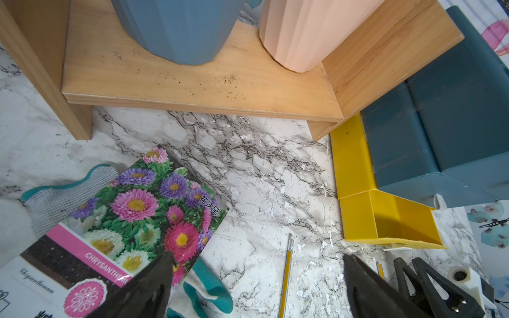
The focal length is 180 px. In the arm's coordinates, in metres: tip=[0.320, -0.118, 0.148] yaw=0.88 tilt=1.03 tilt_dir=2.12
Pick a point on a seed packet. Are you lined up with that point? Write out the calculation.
Seed packet: at (143, 209)
Where the gripper would land if it went straight down: (204, 262)
Gap right in the picture ≈ -0.067 m
Gap up in the picture ≈ 0.043 m
Picture right, in the arm's axes = (cos(yaw), sin(yaw)) = (cos(0.88), sin(0.88)) = (0.637, 0.771)
Picture up, in the arm's axes = (-sin(yaw), cos(yaw)) = (-0.771, 0.637)
Move = gap right * picture right + gap up * picture up = -0.067 * (0.637, 0.771) + 0.043 * (-0.771, 0.637) = (-0.076, -0.024) m
New position = tip + move = (0.320, -0.118) + (-0.076, -0.024) = (0.244, -0.142) m
Distance to move = sqrt((-0.076)^2 + (-0.024)^2) = 0.080 m
Lined up (within 0.02 m)? 0.080 >= 0.02, so no
